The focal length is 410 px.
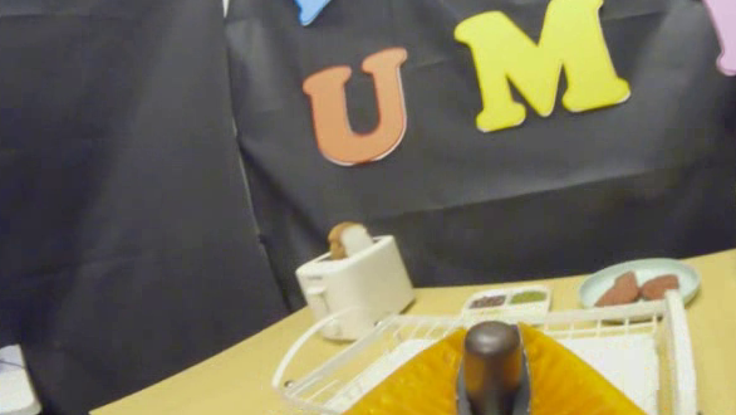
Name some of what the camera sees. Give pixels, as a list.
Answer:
- orange ribbed plate [578,398]
- spoon [492,350]
- white wire dish rack [672,335]

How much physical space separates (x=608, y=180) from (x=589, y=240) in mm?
159

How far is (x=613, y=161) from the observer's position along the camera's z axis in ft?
2.390

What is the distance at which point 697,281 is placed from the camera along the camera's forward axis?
1.467 feet

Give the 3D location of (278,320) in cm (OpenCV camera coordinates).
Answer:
(-29.2, 38.6, 117.2)

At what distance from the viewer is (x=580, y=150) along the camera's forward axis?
2.514ft

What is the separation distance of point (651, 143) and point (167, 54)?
128.6 cm

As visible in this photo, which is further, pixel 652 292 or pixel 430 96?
pixel 430 96

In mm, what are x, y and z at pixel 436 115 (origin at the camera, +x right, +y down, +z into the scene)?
(155, -247, 917)

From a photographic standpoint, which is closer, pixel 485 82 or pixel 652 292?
pixel 652 292

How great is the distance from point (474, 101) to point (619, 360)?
70.5 cm

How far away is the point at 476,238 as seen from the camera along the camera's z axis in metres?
0.914

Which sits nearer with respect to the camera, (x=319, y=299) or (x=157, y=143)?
(x=319, y=299)

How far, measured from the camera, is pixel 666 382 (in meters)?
0.291

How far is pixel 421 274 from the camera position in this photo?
1.003 metres

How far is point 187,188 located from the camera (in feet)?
3.407

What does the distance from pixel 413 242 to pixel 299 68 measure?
62.8 centimetres

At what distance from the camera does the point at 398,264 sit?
0.788 meters
